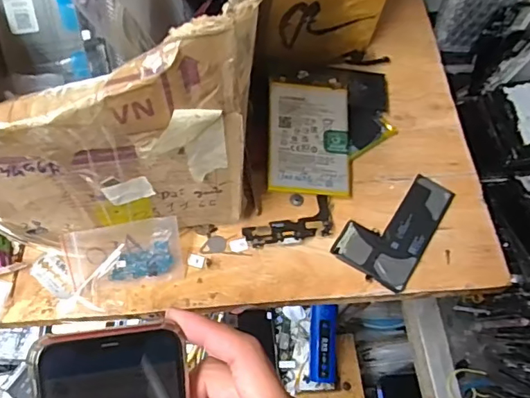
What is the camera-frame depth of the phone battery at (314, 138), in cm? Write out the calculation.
Edges: (308, 85), (308, 193)
True size across the line of sight ~ 8.7 cm
Size in the image = 193 - 85 = 108 px
Focal length ~ 500 px
Distance = focal length * true size / size in the image = 500 * 8.7 / 108 = 40.3 cm
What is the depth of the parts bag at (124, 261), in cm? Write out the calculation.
Edges: (67, 266), (179, 246)
True size across the line of sight ~ 8.2 cm
Size in the image = sqrt((179 - 67)**2 + (266 - 246)**2) = 114 px
Distance = focal length * true size / size in the image = 500 * 8.2 / 114 = 36.0 cm
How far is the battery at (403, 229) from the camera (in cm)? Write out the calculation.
Edges: (425, 176), (365, 275)
True size across the line of sight ~ 8.9 cm
Size in the image = sqrt((425 - 365)**2 + (275 - 176)**2) = 116 px
Distance = focal length * true size / size in the image = 500 * 8.9 / 116 = 38.4 cm
